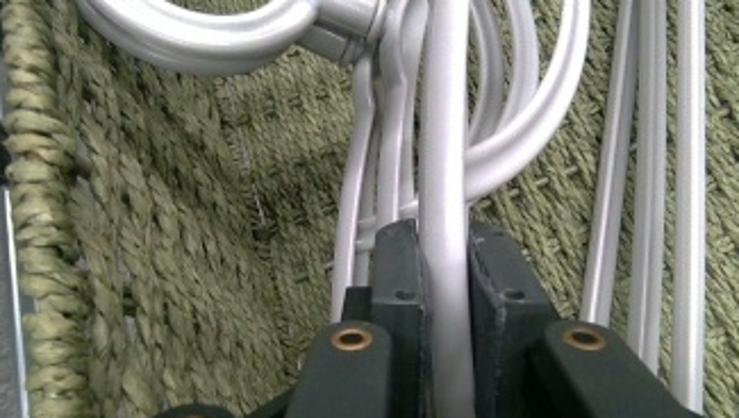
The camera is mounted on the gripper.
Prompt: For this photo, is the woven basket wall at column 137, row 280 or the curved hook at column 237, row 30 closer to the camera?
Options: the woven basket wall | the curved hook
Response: the woven basket wall

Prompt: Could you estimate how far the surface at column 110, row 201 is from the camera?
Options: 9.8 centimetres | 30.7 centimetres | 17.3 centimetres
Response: 9.8 centimetres

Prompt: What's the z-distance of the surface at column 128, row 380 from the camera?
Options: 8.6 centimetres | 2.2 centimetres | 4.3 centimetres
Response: 8.6 centimetres

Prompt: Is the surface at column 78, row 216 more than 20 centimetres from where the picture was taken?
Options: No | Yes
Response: No

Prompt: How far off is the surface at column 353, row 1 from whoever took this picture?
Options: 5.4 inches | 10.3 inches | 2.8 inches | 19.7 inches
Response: 5.4 inches

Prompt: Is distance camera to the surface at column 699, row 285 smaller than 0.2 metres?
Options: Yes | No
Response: Yes

